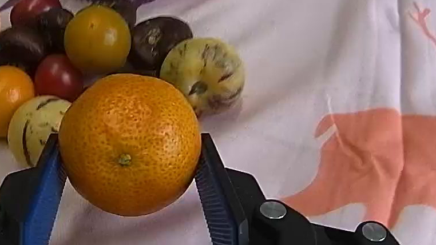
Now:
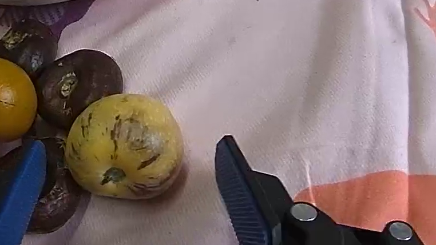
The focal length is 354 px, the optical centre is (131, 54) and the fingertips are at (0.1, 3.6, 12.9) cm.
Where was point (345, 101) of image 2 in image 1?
[354, 64]
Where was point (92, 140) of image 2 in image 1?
[188, 59]
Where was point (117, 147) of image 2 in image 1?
[206, 63]
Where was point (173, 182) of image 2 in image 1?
[237, 99]
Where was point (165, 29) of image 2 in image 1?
[223, 11]
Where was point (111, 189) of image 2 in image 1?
[194, 99]
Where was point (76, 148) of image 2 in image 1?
[174, 65]
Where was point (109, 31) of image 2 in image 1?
[177, 10]
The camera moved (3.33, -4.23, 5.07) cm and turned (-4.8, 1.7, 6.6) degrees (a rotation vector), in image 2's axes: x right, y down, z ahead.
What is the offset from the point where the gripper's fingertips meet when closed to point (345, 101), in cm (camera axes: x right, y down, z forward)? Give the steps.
Match in image 1: (354, 64)
Lens distortion: too large to triangulate
Depth by eye ≈ 12.4 cm
Right of the camera ≈ 8.7 cm
Down from the camera ≈ 2.0 cm
From the fingertips = (right, down, depth) - fingertips = (8.7, 2.0, 12.4) - (0.1, 3.6, 12.9) = (8.6, -1.6, -0.5) cm
Is that point where the fingertips would close? no
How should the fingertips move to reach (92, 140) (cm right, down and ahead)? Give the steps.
Match in image 1: (188, 59)
Lens distortion: small
Without the rotation = (188, 59) rotated by (4.8, -1.7, -6.6) degrees = (176, 23)
Shift in y = 23 - 140 = -117 px
Pixels from centre = 23 - 54 = -31 px
Depth = (focal length * move down - pixels from centre * move ahead) / shift = (354 * (-4.23) - (-31) * 5.07) / (-117) = (-1497.42 - (-157.17)) / (-117) = -1340.25 / (-117) = 11.5 cm
Right of the camera = (x - centre x) * depth / focal length = (92 - 131) * 11.5 / 354 = -1.3 cm
Down from the camera = (y - centre y) * depth / focal length = (140 - 54) * 11.5 / 354 = 2.8 cm
From the fingertips = (right, down, depth) - fingertips = (-1.3, 2.8, 11.5) - (0.1, 3.6, 12.9) = (-1.4, -0.8, -1.4) cm
Is that point where the fingertips would close? maybe
